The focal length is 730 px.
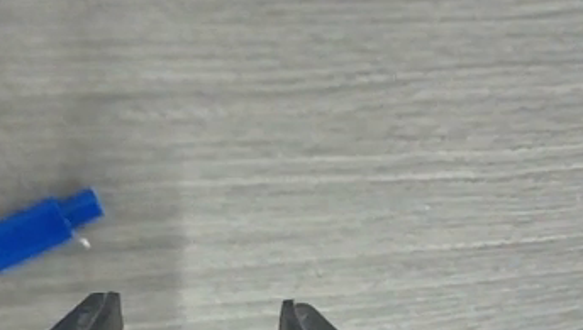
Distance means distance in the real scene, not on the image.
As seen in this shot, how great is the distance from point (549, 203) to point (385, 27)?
0.272ft

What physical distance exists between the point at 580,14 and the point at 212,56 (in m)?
0.13

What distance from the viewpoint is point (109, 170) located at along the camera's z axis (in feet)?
0.68

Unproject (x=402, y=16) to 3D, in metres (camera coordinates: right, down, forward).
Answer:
(0.034, -0.046, 0.239)

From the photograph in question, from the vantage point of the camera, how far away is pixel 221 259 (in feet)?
0.71

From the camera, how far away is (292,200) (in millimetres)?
225

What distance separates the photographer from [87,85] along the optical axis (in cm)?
20.4

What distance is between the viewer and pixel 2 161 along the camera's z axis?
195 millimetres

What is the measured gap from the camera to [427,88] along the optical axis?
0.24 m

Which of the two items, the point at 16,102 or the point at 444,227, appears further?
the point at 444,227

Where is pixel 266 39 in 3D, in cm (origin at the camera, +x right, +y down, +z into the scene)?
(-0.8, -3.7, 22.3)

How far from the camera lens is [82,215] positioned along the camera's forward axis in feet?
0.66

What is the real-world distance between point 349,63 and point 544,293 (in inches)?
4.10

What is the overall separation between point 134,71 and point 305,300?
8.6 cm

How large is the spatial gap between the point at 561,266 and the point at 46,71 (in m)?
0.18

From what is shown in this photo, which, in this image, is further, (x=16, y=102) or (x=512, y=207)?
(x=512, y=207)

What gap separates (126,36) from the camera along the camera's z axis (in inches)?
8.19

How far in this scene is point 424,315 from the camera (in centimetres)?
24.1

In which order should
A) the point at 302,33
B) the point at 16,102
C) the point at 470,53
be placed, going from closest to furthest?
the point at 16,102, the point at 302,33, the point at 470,53

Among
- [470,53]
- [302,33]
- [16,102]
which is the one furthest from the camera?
[470,53]

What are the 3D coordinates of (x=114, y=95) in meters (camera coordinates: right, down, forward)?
(-0.051, -0.020, 0.206)

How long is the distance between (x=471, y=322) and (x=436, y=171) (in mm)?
52

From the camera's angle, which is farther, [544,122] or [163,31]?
[544,122]
